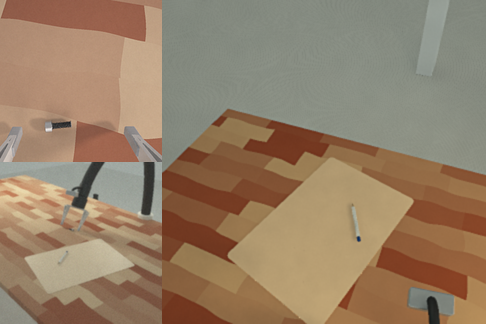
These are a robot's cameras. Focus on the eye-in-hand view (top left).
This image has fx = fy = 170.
In this image, the depth of the spot at pixel (133, 104) is roughly 0.19 metres.
In camera coordinates, the bolt at (56, 125) has a depth of 0.17 metres.
The spot at pixel (104, 137) appears at a camera distance of 0.18 metres.
The spot at pixel (105, 17) is at a depth of 0.22 metres.
